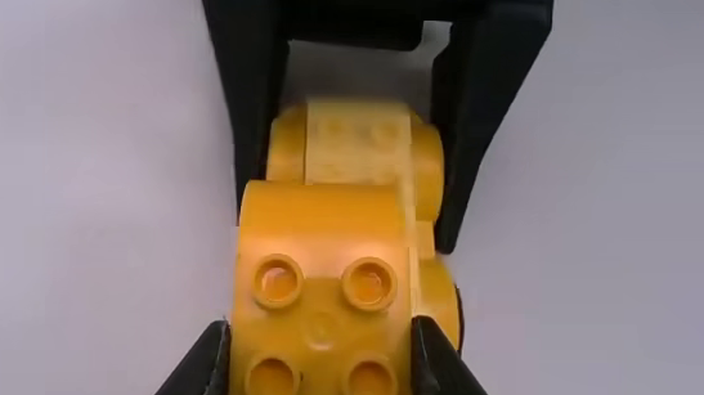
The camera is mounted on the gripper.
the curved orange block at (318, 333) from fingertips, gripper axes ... right by 2 millimetres; up by 8 millimetres; back by 4 millimetres
